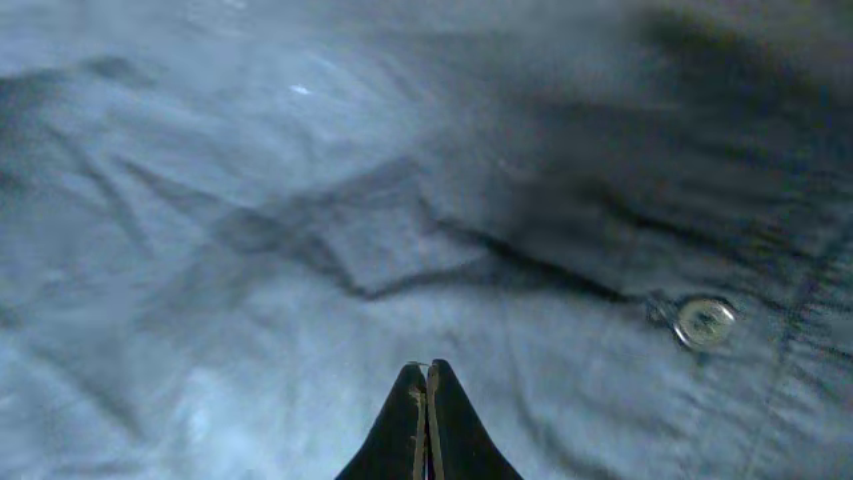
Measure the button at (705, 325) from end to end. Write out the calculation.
Real span ~ 1.5 cm
Opposite edges: (705, 299), (705, 350)
Span in pixels = 350 - 299 = 51 px
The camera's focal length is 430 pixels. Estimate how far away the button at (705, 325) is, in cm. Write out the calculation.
Depth = focal length * real span / span in pixels = 430 * 1.5 / 51 = 12.6 cm
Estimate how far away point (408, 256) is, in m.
0.15
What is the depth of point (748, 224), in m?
0.12
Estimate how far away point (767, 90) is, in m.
0.12
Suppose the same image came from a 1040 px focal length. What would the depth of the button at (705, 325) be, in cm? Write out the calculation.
Depth = focal length * real span / span in pixels = 1040 * 1.5 / 51 = 30.6 cm
